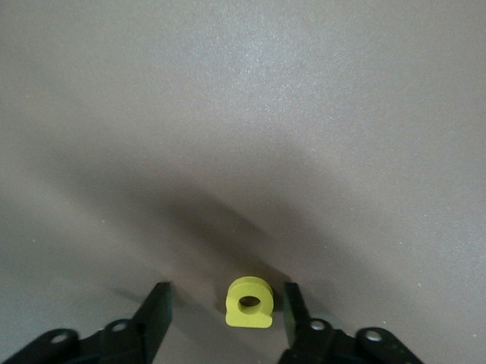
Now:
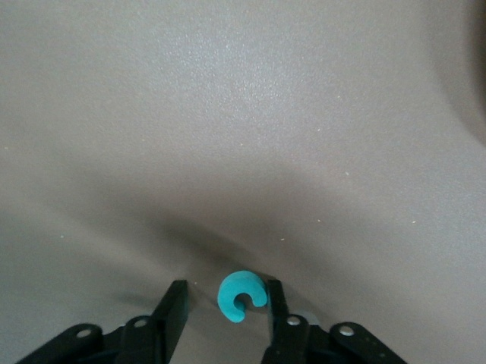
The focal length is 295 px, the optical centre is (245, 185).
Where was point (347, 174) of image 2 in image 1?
[418, 287]
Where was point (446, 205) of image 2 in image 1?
out of view
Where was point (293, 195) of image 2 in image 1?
[365, 299]
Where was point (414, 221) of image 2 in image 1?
[473, 338]
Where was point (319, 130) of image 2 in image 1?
[400, 246]
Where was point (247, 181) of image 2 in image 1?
[325, 282]
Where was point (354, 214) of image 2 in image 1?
[417, 323]
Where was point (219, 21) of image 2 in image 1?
[327, 137]
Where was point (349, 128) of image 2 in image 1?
[429, 248]
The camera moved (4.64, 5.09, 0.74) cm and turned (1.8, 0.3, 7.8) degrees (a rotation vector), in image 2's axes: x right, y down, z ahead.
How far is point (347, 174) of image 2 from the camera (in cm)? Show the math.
Same point in image 1: (418, 287)
Lens distortion: small
Corrected for the turn = (418, 287) rotated by (-1.8, -0.3, -7.8) degrees = (431, 272)
Parallax in y = 272 - 174 = 98 px
Pixels from centre = 272 - 185 = 87 px
Depth = (focal length * move down - pixels from centre * move ahead) / parallax = (295 * 5.09 - 87 * 0.74) / 98 = (1501.55 - 64.38) / 98 = 1437.17 / 98 = 14.7 cm
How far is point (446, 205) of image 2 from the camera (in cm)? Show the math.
Same point in image 1: out of view, so can't triangulate
Estimated depth: about 14.6 cm
